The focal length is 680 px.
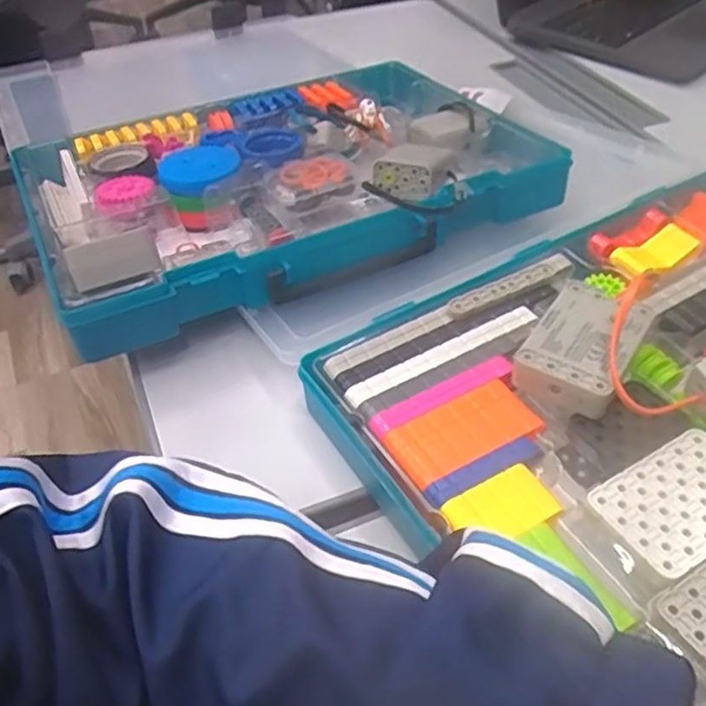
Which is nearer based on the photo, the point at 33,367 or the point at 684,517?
the point at 684,517

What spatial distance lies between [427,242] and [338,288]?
7.0cm

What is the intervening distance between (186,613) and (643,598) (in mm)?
185

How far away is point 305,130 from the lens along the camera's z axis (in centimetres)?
53.3

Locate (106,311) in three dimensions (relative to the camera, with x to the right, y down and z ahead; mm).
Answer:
(-138, -23, 380)

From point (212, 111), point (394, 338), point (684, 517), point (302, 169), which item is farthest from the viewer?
point (212, 111)

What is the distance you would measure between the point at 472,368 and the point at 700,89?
0.526 metres

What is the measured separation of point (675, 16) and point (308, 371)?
0.707 metres

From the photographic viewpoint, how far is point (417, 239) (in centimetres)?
45.4

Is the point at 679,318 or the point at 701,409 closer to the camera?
the point at 701,409

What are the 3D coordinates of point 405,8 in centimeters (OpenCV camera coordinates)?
(6.9, -45.1, 90.8)

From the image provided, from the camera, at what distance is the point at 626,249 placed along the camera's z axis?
44.1 centimetres

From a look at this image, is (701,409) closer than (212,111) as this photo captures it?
Yes

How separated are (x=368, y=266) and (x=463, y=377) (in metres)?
0.118

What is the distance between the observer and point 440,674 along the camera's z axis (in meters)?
0.208

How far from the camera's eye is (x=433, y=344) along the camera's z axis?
38.3cm

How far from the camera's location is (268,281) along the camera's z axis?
16.23 inches

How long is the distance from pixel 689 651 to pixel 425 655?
12.0 cm

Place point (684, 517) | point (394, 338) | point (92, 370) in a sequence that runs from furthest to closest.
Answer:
point (92, 370)
point (394, 338)
point (684, 517)

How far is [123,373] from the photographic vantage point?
4.235 feet

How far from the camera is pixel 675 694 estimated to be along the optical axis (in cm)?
20.3

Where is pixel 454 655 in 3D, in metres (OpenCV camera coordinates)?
(0.031, 0.094, 0.209)

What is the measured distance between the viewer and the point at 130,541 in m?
0.257
